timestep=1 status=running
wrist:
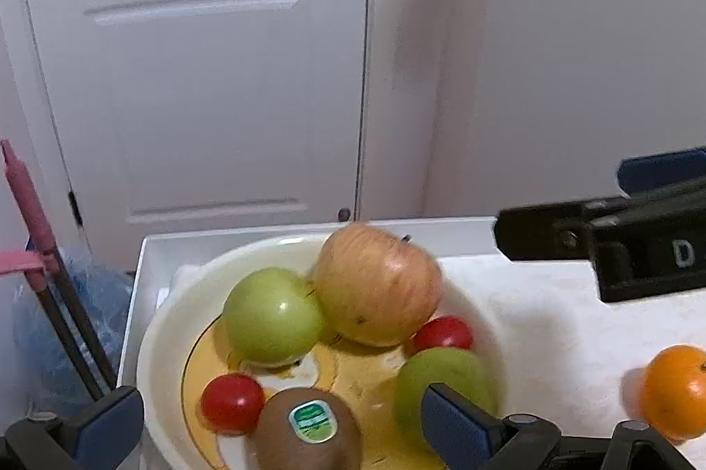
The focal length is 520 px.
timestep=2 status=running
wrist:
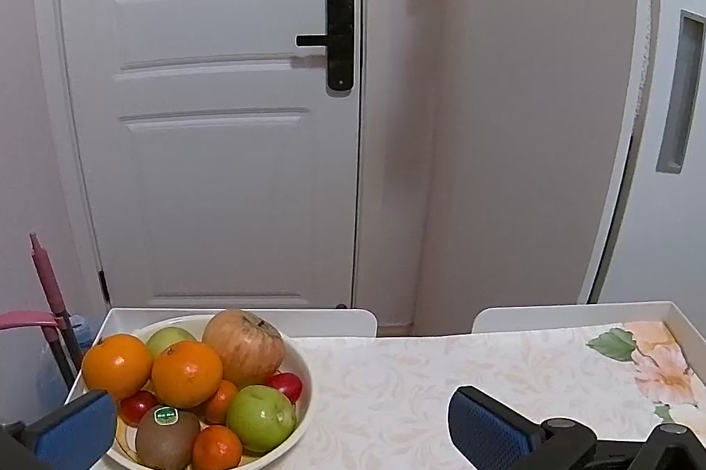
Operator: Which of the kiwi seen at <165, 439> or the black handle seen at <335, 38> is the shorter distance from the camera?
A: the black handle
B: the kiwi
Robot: B: the kiwi
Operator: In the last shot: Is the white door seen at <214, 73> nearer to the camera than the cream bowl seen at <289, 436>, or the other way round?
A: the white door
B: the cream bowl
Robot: B: the cream bowl
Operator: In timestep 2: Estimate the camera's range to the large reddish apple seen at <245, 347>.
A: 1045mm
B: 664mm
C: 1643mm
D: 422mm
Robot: D: 422mm
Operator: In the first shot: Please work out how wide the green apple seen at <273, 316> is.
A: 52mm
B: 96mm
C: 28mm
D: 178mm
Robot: A: 52mm
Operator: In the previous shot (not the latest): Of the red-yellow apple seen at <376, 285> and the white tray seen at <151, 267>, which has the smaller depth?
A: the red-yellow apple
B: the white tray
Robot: A: the red-yellow apple
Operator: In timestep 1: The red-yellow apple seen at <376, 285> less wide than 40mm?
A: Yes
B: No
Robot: B: No
